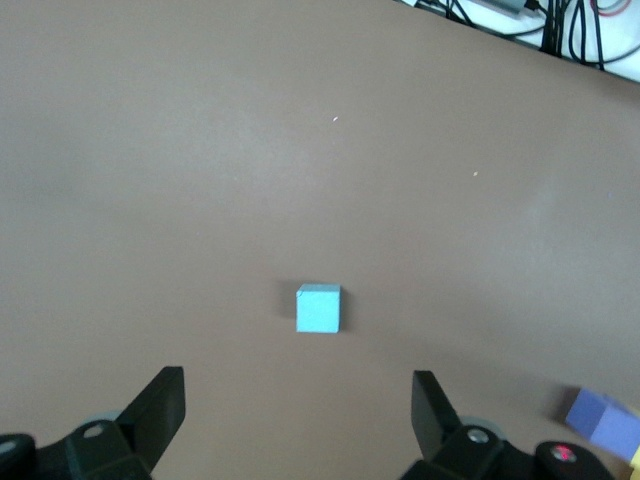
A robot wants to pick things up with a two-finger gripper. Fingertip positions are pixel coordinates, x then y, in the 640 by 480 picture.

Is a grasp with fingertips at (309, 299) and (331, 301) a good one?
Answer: No

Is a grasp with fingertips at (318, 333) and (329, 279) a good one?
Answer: Yes

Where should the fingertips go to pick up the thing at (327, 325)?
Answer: [[294, 306], [346, 308]]

